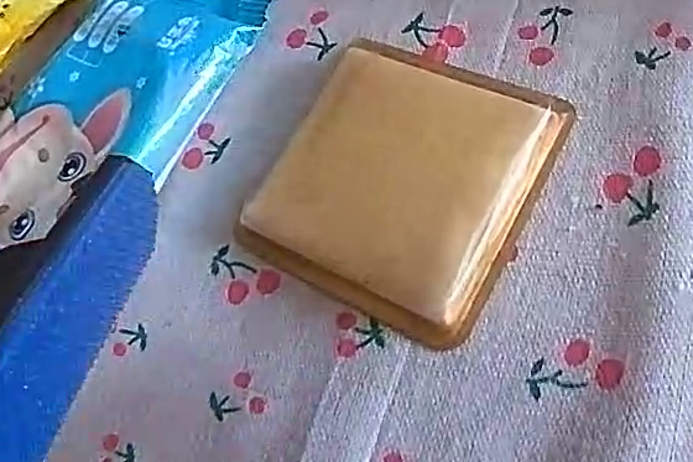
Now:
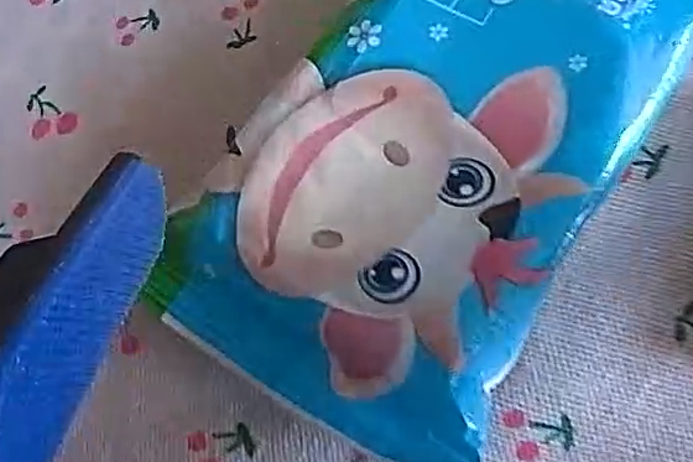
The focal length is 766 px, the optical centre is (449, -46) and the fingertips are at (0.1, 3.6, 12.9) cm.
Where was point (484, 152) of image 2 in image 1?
[83, 147]
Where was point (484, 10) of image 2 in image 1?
[99, 58]
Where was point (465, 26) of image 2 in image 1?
[88, 70]
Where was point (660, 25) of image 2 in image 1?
[194, 49]
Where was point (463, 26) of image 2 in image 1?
[87, 70]
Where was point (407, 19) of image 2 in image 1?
[59, 71]
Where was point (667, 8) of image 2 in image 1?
[205, 36]
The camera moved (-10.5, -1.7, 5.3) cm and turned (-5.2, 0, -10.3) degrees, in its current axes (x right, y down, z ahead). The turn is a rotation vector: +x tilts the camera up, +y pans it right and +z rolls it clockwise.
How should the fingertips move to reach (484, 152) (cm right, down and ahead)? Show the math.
In image 1: (83, 147)
Lens distortion: too large to triangulate
Depth ≈ 12.5 cm
Right of the camera = (x - centre x) * depth / focal length = (484 - 449) * 12.5 / 766 = 0.6 cm
Down from the camera = (y - centre y) * depth / focal length = (152 - (-46)) * 12.5 / 766 = 3.2 cm
From the fingertips = (right, down, depth) - fingertips = (0.6, 3.2, 12.5) - (0.1, 3.6, 12.9) = (0.5, -0.4, -0.4) cm
Between the fingers? yes
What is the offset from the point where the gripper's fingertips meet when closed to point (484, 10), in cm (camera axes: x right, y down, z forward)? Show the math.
In image 1: (99, 58)
Lens distortion: too large to triangulate
Depth ≈ 14.2 cm
Right of the camera = (x - centre x) * depth / focal length = (484 - 449) * 14.2 / 766 = 0.6 cm
Down from the camera = (y - centre y) * depth / focal length = (10 - (-46)) * 14.2 / 766 = 1.0 cm
From the fingertips = (right, down, depth) - fingertips = (0.6, 1.0, 14.2) - (0.1, 3.6, 12.9) = (0.5, -2.6, 1.3) cm
Between the fingers? no
